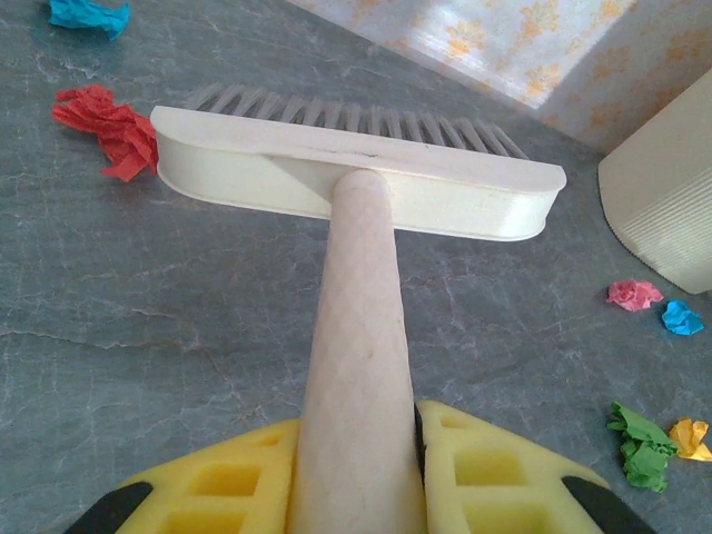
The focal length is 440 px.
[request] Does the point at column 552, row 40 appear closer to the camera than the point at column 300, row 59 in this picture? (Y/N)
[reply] N
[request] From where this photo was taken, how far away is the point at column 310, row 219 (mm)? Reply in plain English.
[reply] 347 millimetres, roughly.
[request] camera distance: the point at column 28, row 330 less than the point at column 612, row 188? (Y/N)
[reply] Y
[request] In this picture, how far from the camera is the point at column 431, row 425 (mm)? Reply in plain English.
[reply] Looks like 79 millimetres.
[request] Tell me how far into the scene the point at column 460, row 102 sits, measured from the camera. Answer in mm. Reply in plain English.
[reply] About 557 millimetres from the camera.
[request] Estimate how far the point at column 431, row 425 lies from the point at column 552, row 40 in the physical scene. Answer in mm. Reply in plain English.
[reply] Roughly 651 millimetres.
